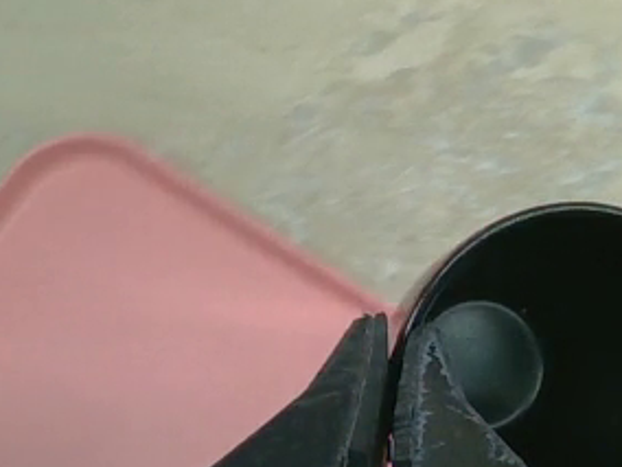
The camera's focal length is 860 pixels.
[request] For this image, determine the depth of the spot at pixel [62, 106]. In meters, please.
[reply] The camera is 0.377 m from the spot at pixel [62, 106].
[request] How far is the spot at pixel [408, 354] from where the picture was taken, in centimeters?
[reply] 12.6 cm, roughly.
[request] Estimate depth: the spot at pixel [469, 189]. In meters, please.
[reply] About 0.369 m.
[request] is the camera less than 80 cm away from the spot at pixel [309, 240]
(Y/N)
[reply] Y.
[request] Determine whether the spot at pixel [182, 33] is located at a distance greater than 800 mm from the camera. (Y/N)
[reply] N.
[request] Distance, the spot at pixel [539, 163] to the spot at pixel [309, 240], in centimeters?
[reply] Looks like 10.8 cm.
